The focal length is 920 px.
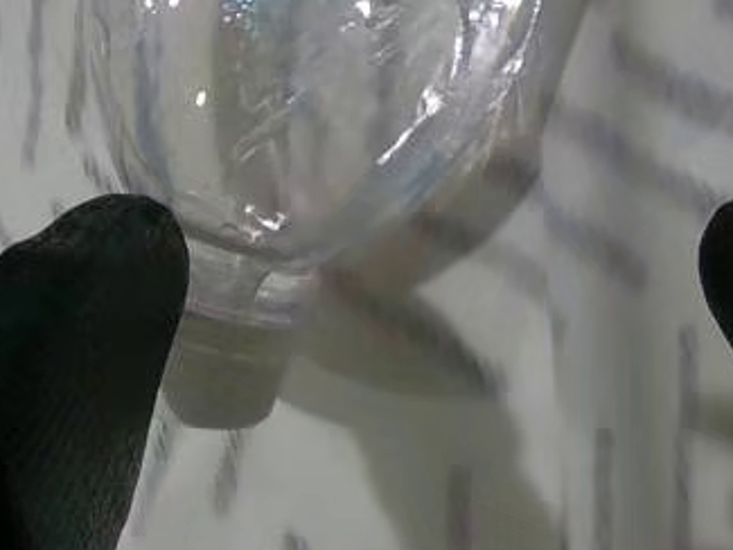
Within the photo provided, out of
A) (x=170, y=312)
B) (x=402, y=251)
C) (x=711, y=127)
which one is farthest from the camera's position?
(x=402, y=251)

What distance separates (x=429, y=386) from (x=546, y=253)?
0.095 ft

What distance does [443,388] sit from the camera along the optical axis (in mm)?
145

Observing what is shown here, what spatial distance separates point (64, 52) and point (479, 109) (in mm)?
94

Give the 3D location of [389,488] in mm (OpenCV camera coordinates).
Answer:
(4, 34, 152)

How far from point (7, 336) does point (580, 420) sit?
8.8 centimetres

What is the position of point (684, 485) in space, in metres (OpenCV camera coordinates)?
(0.045, 0.029, 0.130)

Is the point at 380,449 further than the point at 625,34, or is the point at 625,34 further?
the point at 380,449

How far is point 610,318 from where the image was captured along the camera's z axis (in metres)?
0.132

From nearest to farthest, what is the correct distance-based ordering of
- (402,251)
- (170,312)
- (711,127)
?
(170,312)
(711,127)
(402,251)

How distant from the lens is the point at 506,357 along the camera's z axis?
0.459 ft

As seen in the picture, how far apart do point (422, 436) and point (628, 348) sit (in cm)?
3.6

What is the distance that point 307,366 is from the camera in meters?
0.156

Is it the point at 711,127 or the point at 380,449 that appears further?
the point at 380,449

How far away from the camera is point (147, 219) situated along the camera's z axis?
0.098 m

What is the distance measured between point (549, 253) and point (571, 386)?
20mm

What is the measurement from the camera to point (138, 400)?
9.2 cm

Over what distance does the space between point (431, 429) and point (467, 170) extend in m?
0.041

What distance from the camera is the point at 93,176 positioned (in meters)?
0.175

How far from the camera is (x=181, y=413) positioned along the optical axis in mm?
168

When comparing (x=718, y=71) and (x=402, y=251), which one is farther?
(x=402, y=251)

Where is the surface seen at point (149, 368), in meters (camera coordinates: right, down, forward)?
(-0.022, 0.009, 0.095)

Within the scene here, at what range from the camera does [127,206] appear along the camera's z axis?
0.325 ft
